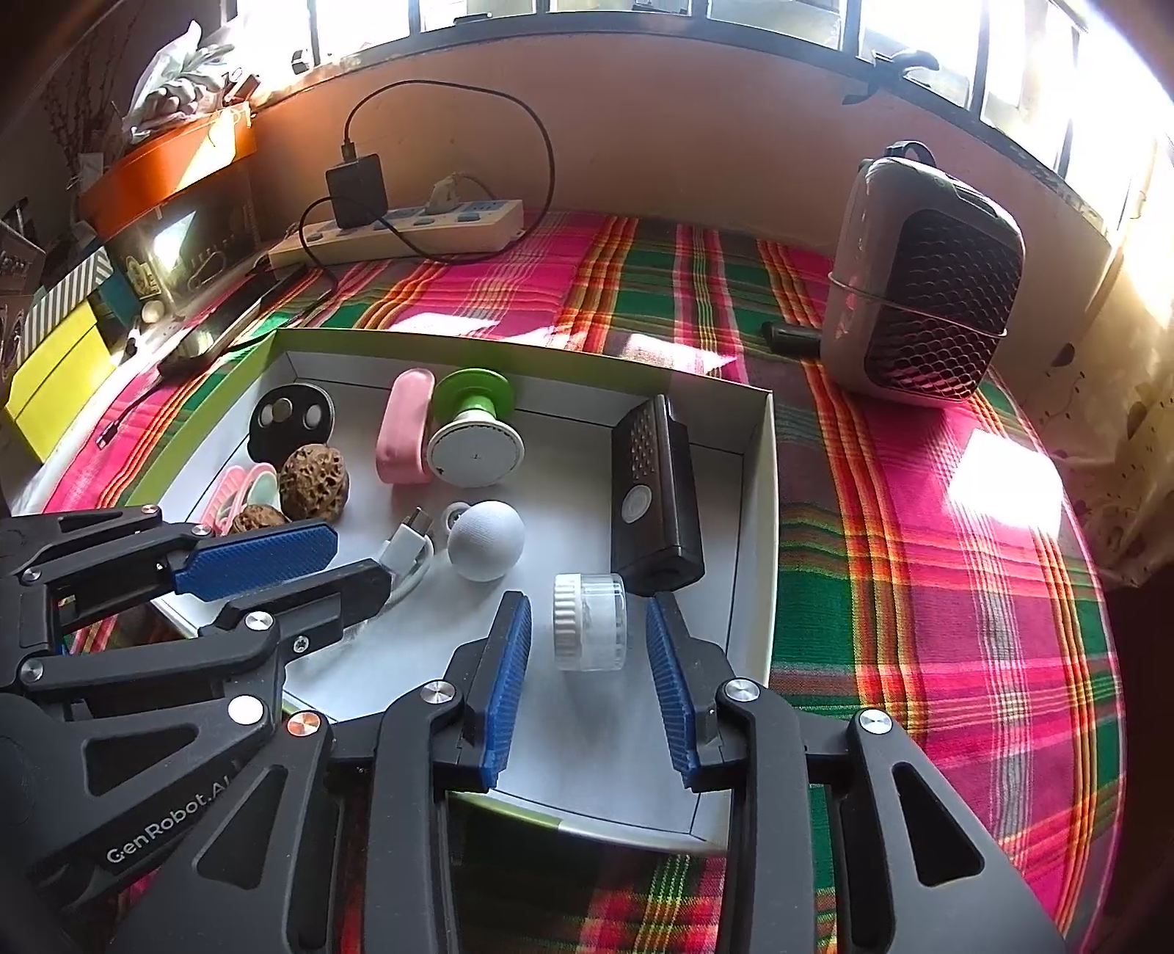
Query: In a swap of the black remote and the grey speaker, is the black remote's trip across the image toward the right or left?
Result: right
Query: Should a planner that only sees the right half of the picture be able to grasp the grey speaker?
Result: yes
